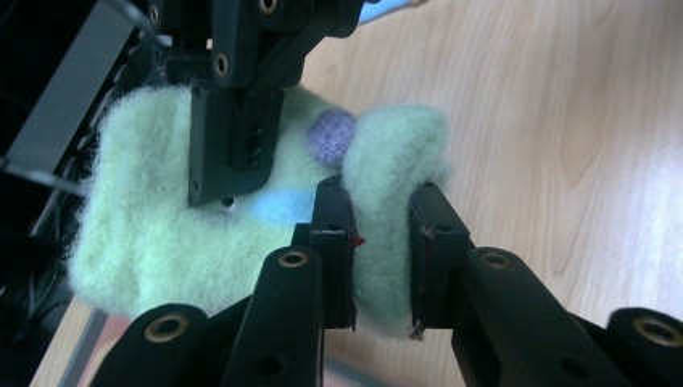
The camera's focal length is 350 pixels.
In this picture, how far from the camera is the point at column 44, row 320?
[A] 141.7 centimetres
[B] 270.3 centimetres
[A]
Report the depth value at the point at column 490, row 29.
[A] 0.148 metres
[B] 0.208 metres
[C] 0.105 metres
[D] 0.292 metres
[D]
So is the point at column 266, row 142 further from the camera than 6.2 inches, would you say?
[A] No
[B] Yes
[A]
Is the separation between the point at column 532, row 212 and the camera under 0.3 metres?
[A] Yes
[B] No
[A]
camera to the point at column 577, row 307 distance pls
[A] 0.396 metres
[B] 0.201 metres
[B]
